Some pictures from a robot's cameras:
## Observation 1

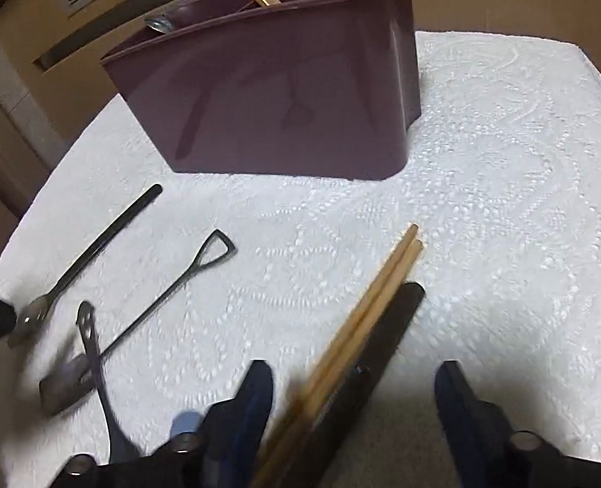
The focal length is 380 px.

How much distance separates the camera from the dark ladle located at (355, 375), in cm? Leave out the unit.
13.9

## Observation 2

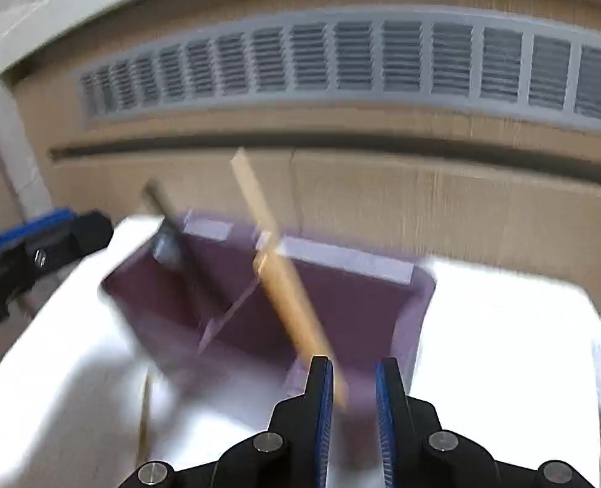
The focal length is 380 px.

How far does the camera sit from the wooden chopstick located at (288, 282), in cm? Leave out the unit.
21.1

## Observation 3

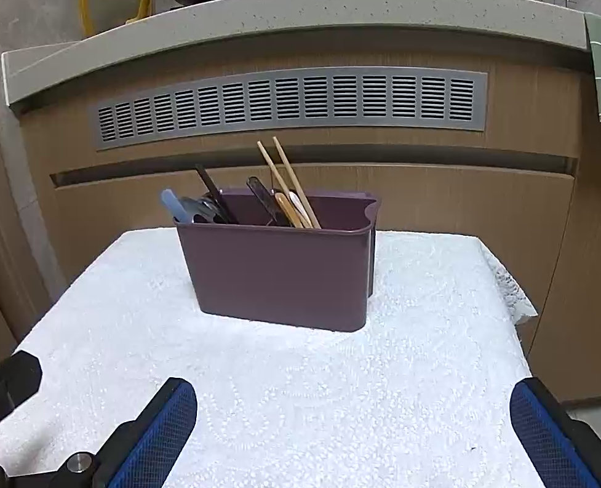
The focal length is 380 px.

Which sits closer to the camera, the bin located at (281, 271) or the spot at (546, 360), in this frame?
bin located at (281, 271)

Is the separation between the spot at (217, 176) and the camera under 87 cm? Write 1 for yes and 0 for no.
1

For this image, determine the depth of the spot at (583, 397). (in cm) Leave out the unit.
62.8

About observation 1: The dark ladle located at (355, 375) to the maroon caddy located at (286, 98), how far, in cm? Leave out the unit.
13.3

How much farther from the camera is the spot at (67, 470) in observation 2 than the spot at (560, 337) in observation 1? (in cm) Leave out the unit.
9.4

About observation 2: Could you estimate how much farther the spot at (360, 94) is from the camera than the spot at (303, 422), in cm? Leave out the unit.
20.4

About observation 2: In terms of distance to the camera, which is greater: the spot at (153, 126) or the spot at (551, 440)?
spot at (153, 126)

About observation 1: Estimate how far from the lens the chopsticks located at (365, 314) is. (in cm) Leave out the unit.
15.4

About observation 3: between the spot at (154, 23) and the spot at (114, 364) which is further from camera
spot at (154, 23)

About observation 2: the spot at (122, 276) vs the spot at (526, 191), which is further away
spot at (526, 191)

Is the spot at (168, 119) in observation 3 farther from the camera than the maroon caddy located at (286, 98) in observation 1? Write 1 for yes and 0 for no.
1

